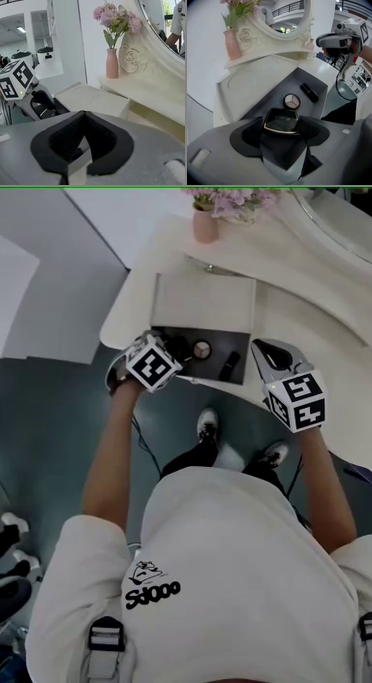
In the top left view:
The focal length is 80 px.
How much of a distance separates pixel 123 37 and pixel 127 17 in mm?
127

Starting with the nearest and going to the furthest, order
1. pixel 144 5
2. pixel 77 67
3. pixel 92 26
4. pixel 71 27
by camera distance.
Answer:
pixel 144 5 → pixel 92 26 → pixel 71 27 → pixel 77 67

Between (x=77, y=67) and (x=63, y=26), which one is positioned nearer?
(x=63, y=26)

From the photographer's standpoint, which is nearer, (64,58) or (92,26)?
(92,26)

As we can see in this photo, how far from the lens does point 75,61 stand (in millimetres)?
800

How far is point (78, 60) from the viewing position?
80.8cm

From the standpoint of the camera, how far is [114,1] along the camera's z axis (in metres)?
0.258

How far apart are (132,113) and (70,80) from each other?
2.358 ft

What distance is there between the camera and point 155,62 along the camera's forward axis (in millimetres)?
246

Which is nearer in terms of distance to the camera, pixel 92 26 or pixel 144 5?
pixel 144 5

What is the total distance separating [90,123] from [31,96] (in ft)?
0.676

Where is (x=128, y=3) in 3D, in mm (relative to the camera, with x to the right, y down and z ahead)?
(150, -327, 194)

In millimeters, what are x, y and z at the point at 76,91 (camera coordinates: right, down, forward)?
(-63, -3, 341)

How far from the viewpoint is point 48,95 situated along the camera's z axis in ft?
0.925

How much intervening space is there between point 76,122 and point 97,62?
0.625 metres

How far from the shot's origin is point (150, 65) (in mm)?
269

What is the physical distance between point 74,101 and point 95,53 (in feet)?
1.597

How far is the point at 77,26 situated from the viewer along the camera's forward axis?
632mm

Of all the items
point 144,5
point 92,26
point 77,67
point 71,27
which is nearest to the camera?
point 144,5

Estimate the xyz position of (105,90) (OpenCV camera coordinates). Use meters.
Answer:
(0.056, -0.009, 0.372)

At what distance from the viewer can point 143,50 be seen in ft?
0.859

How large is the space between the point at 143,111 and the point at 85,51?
722mm

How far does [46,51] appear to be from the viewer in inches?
66.52
